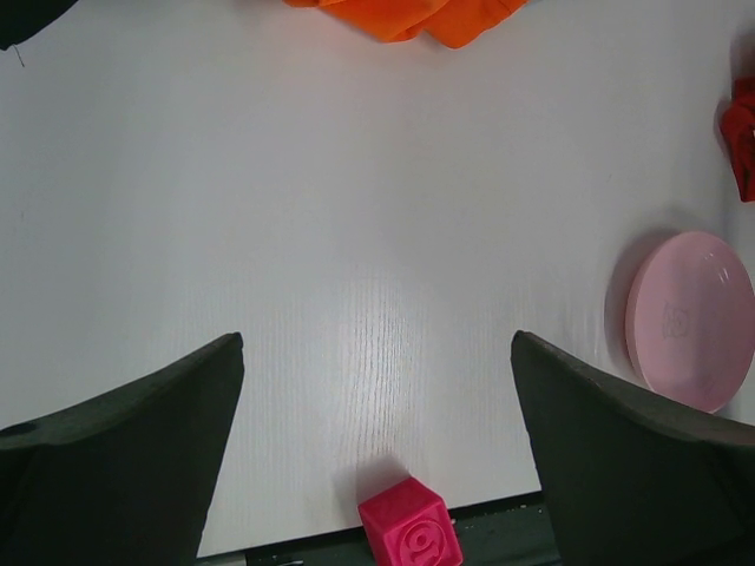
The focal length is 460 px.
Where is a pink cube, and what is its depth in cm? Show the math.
Pixel: (405, 519)
Edge pixels: (370, 543), (448, 516)
Apparent size = √((448 − 370)² + (543 − 516)²) = 83 px
Actual size ≈ 6.4 cm
Depth = focal length × actual size ÷ apparent size = 460 × 6.4 ÷ 83 = 35.5 cm
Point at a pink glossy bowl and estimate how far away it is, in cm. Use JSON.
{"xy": [690, 309], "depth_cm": 52.3}
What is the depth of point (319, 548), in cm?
35.7
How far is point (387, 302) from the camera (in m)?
0.379
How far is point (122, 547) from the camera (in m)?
0.081
